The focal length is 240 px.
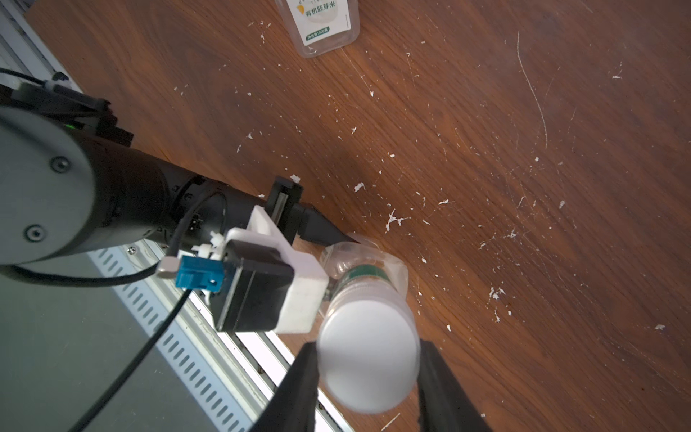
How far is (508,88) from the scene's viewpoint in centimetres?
30.3

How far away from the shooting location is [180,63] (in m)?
0.328

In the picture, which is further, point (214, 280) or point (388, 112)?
point (388, 112)

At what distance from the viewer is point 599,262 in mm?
283

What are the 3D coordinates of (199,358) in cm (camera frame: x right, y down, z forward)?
(-20.0, 16.6, 30.5)

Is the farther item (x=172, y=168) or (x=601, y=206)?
(x=601, y=206)

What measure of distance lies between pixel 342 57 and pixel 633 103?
0.364 meters

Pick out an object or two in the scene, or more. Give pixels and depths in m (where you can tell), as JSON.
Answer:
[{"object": "white cap", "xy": [368, 351], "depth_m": 0.086}, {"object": "round bottle", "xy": [368, 274]}]

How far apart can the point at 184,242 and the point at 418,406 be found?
0.974ft

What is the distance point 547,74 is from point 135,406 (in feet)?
2.119

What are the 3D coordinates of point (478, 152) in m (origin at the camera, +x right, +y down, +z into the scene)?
(0.150, -0.075, 0.300)

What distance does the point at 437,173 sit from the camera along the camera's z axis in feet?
0.985

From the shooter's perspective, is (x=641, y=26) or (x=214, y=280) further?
(x=641, y=26)

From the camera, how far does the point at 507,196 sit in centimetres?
29.4

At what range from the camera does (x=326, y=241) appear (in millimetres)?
208

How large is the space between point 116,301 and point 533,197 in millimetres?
540

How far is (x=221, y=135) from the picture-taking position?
0.319 meters

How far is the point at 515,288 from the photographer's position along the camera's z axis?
28.6 cm
